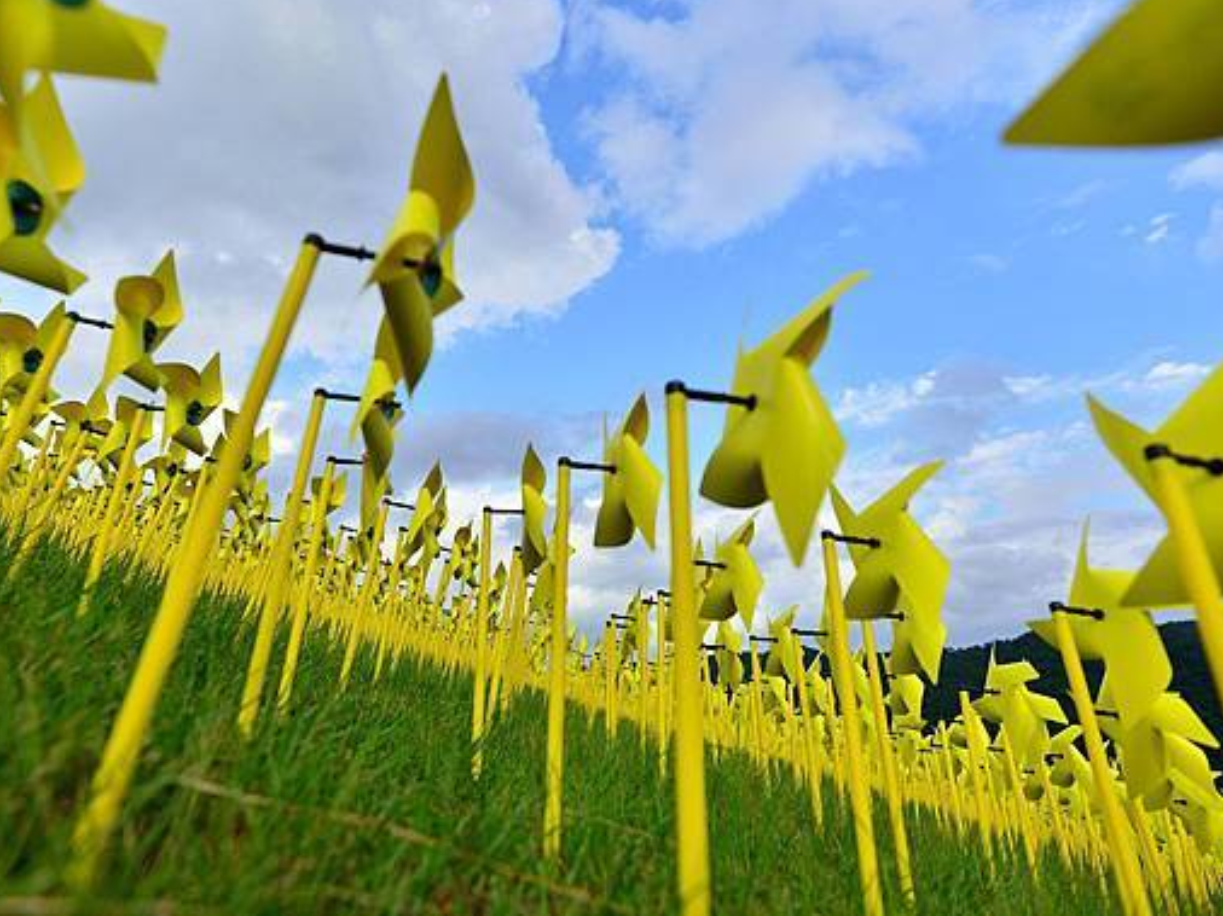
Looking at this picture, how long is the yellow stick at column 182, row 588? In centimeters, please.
57.1 cm
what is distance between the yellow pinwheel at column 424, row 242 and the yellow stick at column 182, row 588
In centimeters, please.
37.0 cm
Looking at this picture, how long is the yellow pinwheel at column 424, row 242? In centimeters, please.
30.5 cm
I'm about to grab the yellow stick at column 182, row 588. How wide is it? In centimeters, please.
2.5 cm
